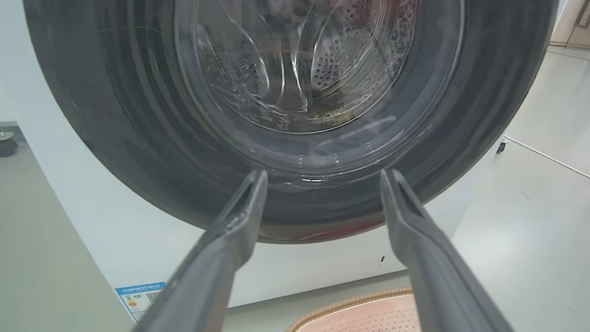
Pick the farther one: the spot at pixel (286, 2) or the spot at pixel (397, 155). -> the spot at pixel (397, 155)
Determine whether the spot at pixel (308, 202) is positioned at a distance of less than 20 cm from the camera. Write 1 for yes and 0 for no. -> 0
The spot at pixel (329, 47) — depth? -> 32.6 cm
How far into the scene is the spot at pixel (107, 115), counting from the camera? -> 25.5 cm
